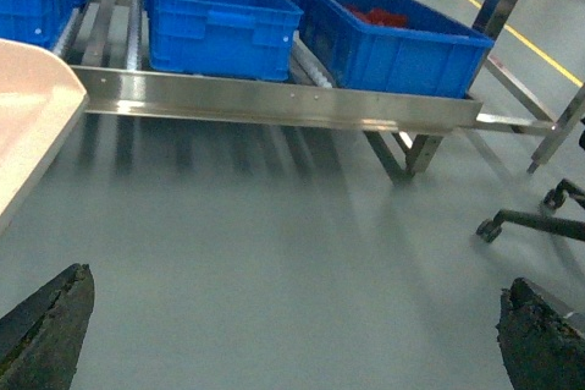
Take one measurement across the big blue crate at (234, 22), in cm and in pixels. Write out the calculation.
True span ≈ 32.7 cm
Opposite edges: (153, 15), (294, 28)
Apparent span = √((294 − 153)² + (28 − 15)²) = 142 px
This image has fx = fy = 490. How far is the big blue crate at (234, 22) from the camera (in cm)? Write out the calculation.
Distance from the camera = focal length × true span / apparent span = 490 × 32.7 / 142 = 112.8 cm
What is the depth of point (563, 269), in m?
1.394
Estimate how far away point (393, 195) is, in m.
1.358
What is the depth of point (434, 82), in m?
1.299
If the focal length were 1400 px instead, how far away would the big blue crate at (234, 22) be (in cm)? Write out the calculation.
Distance from the camera = focal length × true span / apparent span = 1400 × 32.7 / 142 = 322.4 cm
